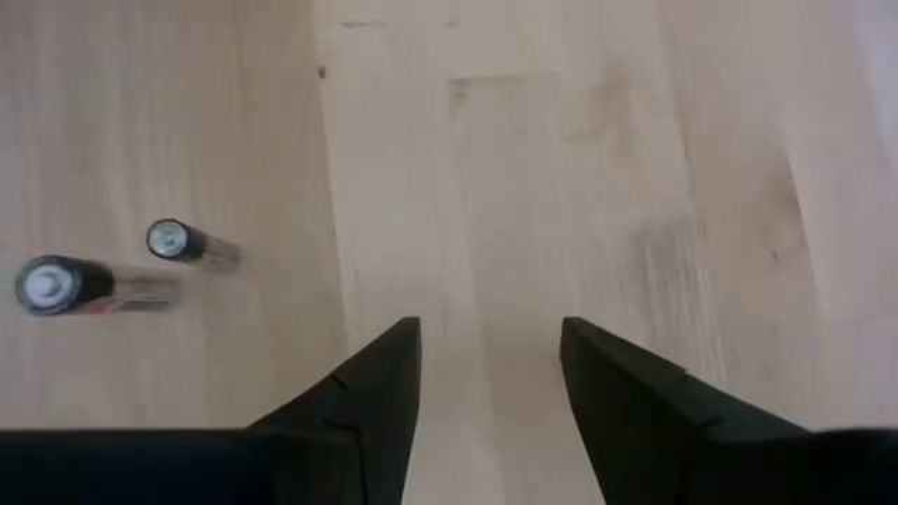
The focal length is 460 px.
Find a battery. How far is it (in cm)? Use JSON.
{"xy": [66, 285], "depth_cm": 10.5}
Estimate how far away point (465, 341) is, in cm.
15.5
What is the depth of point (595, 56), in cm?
17.4
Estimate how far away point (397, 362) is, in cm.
7.9
